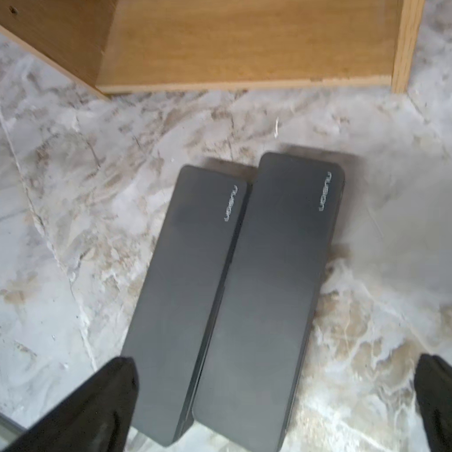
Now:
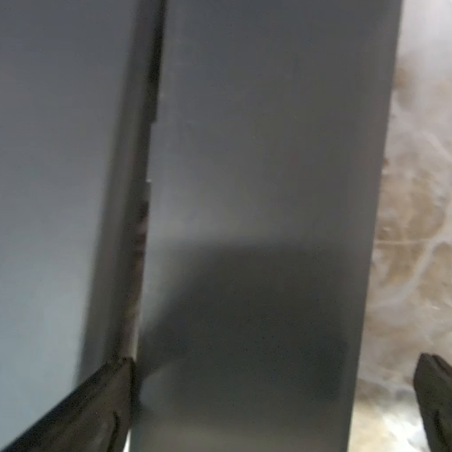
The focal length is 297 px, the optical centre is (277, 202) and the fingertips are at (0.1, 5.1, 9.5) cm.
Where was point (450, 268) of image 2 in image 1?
[369, 357]
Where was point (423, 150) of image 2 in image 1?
[356, 289]
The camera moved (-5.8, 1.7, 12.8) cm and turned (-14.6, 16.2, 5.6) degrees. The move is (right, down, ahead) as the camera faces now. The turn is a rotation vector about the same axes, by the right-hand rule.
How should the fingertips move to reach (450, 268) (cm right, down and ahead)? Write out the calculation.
In image 1: (369, 357)
Lens distortion: small
Without the rotation = (369, 357) rotated by (14.6, -16.2, -5.6) degrees = (287, 261)
Shift in x = 287 - 450 = -163 px
Pixels from centre = 287 - 277 = 10 px
Depth = (focal length · move right - pixels from centre · move ahead) / shift = (297 · (-5.8) - 10 · 12.8) / (-163) = (-1722.6 - 128) / (-163) = -1850.6 / (-163) = 11.4 cm
Right of the camera = (x - centre x) · depth / focal length = (450 - 277) · 11.4 / 297 = 6.6 cm
Down from the camera = (y - centre y) · depth / focal length = (268 - 202) · 11.4 / 297 = 2.5 cm
Offset = (right, down, depth) - fingertips = (6.6, 2.5, 11.4) - (0.1, 5.1, 9.5) = (6.5, -2.6, 1.9) cm
Would the fingertips close on that exact spot? no
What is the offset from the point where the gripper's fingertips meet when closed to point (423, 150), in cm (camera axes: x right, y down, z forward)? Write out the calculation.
In image 1: (356, 289)
Lens distortion: small
Without the rotation = (356, 289) rotated by (14.6, -16.2, -5.6) degrees = (273, 206)
Shift in x = 273 - 423 = -150 px
Pixels from centre = 273 - 277 = -4 px
Depth = (focal length · move right - pixels from centre · move ahead) / shift = (297 · (-5.8) - (-4) · 12.8) / (-150) = (-1722.6 - (-51.2)) / (-150) = -1671.4 / (-150) = 11.1 cm
Right of the camera ≈ 5.4 cm
Down from the camera ≈ -1.8 cm
Offset = (right, down, depth) - fingertips = (5.4, -1.8, 11.1) - (0.1, 5.1, 9.5) = (5.3, -6.9, 1.6) cm
Would the fingertips close on that exact spot? no
